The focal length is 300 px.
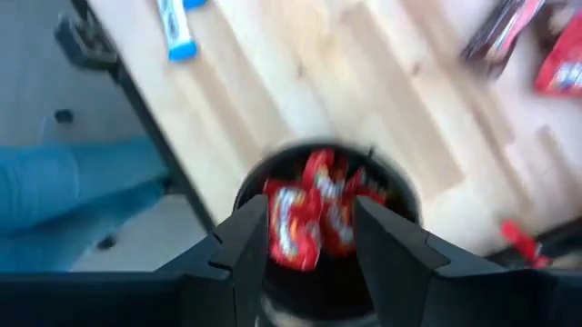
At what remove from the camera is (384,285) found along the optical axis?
82 millimetres

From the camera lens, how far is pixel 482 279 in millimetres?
49

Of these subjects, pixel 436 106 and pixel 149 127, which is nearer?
pixel 436 106

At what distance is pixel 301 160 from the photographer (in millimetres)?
244

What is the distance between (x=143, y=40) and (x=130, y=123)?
1.069 meters

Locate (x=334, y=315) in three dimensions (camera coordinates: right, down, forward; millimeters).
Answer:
(36, 124, 238)

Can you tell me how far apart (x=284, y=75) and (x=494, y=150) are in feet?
0.759

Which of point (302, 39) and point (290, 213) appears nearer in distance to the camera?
point (290, 213)

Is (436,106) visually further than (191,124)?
No

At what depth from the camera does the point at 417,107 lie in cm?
30.6

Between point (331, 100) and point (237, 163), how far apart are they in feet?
0.428

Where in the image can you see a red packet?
(293, 226)

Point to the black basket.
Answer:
[387, 183]

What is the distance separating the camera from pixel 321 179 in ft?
0.825

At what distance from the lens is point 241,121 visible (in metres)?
0.345

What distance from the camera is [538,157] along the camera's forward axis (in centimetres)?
29.0

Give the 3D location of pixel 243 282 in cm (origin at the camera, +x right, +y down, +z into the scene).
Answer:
(-1.0, 2.6, 6.3)

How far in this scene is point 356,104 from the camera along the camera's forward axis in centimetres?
31.8

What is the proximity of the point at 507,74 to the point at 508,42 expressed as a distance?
3.3cm
